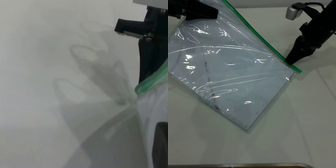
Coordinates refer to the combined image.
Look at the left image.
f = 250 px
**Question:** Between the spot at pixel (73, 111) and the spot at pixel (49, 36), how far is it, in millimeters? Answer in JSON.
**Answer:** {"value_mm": 155}

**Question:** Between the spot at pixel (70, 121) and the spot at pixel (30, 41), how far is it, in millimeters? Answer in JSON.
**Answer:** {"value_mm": 151}

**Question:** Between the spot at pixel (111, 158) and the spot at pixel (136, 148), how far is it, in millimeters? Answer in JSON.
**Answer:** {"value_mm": 43}

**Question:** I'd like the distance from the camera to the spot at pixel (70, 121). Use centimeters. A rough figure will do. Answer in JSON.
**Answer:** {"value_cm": 30}

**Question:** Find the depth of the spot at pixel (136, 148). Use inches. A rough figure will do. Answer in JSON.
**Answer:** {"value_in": 12}

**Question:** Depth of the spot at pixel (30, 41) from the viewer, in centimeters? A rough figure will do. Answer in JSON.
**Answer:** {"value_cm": 38}

